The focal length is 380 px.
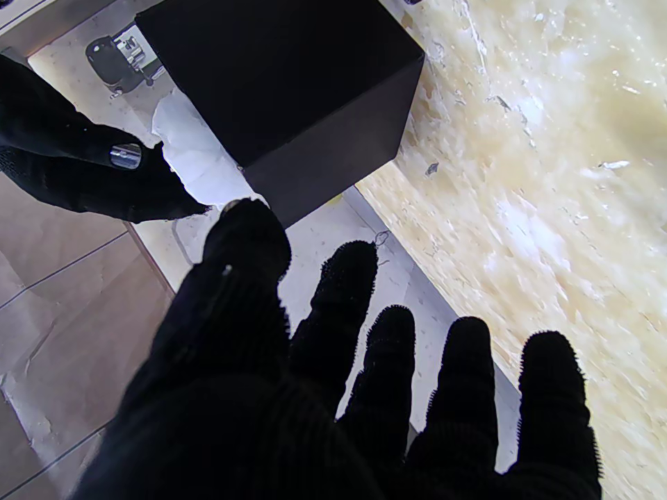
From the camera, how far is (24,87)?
0.221m

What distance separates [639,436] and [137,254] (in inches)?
24.46

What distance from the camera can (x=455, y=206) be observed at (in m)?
0.346

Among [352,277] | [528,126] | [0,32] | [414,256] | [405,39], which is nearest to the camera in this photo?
[352,277]

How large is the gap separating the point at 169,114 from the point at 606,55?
0.246 m

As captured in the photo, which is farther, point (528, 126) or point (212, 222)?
point (212, 222)

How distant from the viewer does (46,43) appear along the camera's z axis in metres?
0.705

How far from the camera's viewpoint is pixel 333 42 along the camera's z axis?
0.260m

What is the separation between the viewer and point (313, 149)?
0.270 metres

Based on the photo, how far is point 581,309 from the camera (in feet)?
0.896

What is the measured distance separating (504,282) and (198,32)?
32.2cm

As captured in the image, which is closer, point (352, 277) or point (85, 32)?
point (352, 277)

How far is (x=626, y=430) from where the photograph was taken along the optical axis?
12.41 inches

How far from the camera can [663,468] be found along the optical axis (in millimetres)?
300

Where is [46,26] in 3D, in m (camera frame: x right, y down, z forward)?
(-0.524, -0.407, 0.697)

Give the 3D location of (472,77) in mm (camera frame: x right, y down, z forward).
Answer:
(85, -105, 231)

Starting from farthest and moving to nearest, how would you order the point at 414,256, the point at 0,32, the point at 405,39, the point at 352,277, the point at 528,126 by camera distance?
the point at 0,32 > the point at 414,256 > the point at 405,39 > the point at 528,126 > the point at 352,277

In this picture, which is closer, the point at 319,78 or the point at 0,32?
the point at 319,78

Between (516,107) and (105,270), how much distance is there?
1.849ft

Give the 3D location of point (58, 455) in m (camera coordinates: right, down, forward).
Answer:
(-0.340, 0.254, 0.465)

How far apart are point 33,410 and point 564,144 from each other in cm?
63.7

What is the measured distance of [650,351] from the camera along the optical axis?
0.235 meters

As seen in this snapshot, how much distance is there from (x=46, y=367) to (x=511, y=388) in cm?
64.5
